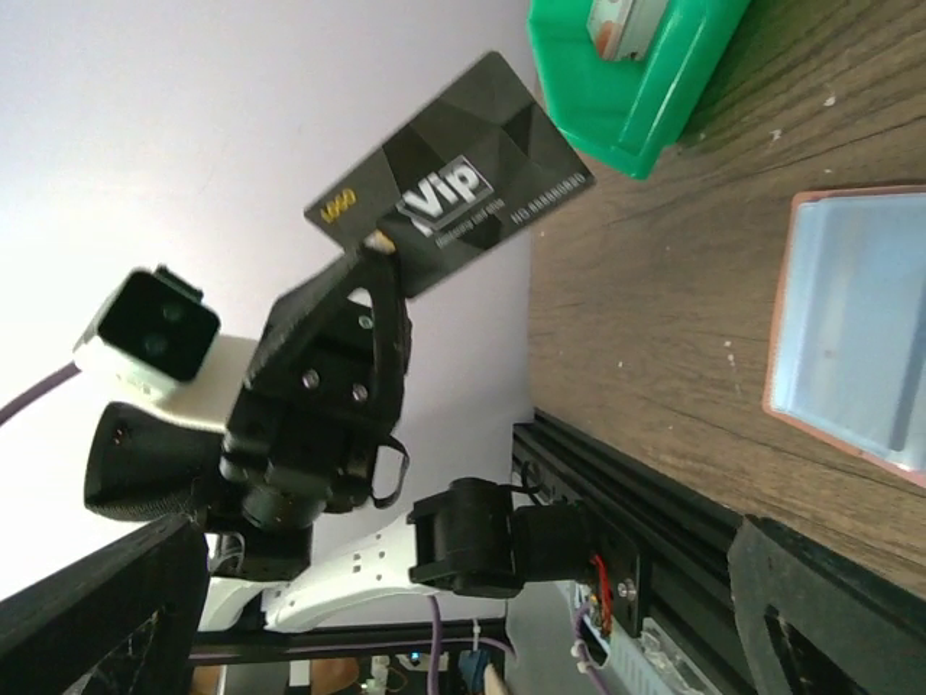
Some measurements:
Operator: Alignment to the dark card seen at (456, 194), two components please: lateral and vertical. In cm, please.
Robot: 0.4 centimetres to the left / 3.9 centimetres up
